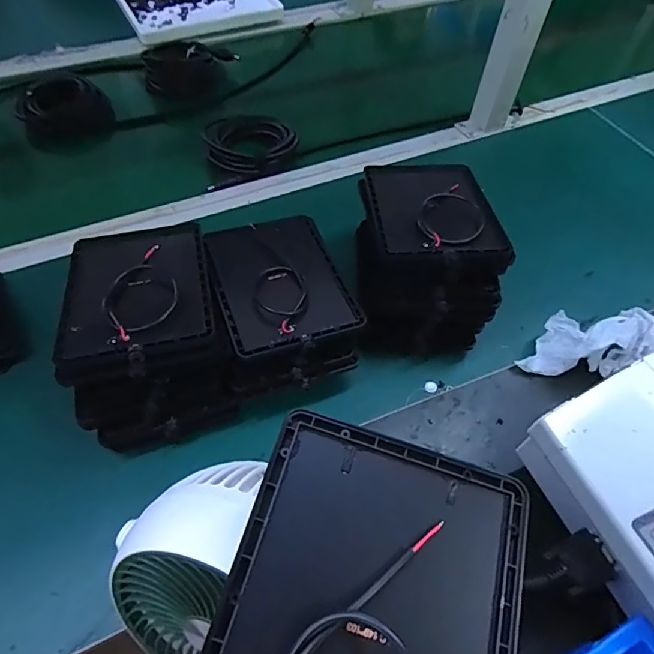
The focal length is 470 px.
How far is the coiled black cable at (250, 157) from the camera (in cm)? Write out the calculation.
Opposite edges: (206, 156), (298, 138)
Physical size ≈ 13.2 cm
Size in pixels = √((298 - 206)² + (156 - 138)²) = 94 px
Distance from the camera = focal length × physical size / size in pixels = 470 × 13.2 / 94 = 66.0 cm
